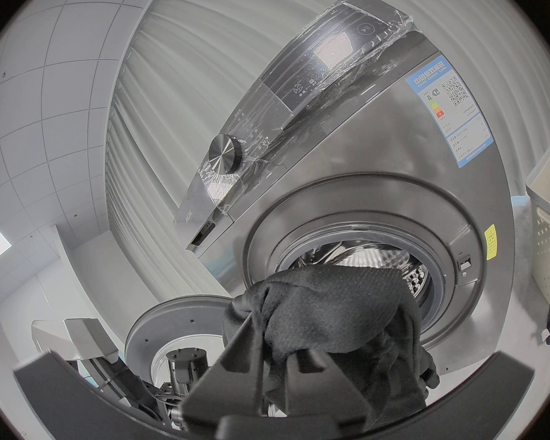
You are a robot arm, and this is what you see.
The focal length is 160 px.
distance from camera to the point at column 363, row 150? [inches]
6.3 inches or so.

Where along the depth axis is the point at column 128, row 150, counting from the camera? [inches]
The depth is 50.1 inches.

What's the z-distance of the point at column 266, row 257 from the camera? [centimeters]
I'd estimate 30.5 centimeters.

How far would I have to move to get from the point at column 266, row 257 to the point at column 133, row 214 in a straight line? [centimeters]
They're about 233.1 centimeters apart.

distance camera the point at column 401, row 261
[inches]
Estimated at 18.1 inches.

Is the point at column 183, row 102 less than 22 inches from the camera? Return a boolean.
False

